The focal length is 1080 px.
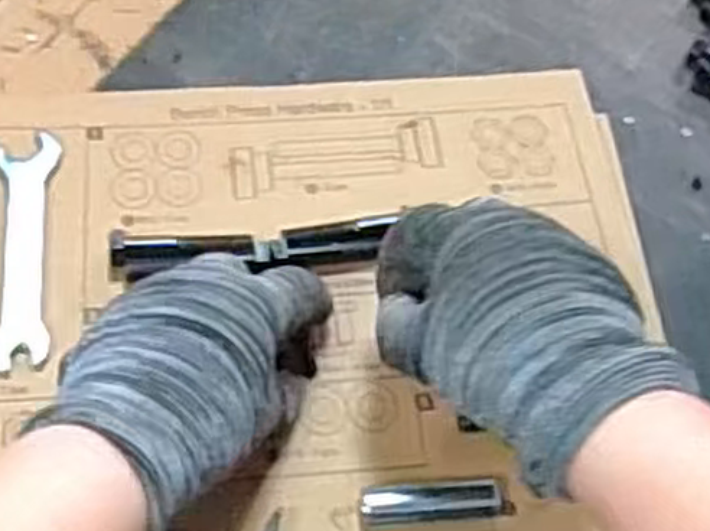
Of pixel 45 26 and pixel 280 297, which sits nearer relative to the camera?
pixel 280 297

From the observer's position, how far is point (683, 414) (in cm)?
31.7

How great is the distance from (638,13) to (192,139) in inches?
10.29

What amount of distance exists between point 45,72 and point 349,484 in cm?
25.7

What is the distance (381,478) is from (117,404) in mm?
130

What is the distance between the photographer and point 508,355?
1.110ft

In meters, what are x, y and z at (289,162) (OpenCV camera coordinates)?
(-0.030, -0.047, 0.494)

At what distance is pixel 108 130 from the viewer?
49.3cm

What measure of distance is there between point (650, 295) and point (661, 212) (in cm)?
5.8

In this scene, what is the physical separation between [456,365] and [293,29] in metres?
0.266

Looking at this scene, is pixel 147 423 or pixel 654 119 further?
pixel 654 119

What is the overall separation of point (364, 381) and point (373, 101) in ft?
0.468

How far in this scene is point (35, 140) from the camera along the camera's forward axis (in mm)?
483

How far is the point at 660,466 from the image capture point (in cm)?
30.9

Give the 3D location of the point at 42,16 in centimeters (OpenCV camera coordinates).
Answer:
(-16.2, -12.9, 54.7)

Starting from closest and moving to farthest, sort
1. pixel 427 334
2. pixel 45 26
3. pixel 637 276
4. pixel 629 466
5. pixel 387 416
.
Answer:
pixel 629 466
pixel 427 334
pixel 387 416
pixel 637 276
pixel 45 26

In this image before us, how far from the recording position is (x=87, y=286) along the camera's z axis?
451mm

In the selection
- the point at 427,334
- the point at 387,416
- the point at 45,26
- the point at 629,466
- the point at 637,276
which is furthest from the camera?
the point at 45,26

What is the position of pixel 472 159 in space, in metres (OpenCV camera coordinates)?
(0.054, -0.049, 0.502)

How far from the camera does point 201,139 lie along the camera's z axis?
496mm

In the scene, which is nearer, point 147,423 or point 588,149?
point 147,423

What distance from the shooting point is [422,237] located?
37.8 cm

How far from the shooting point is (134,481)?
1.053 ft
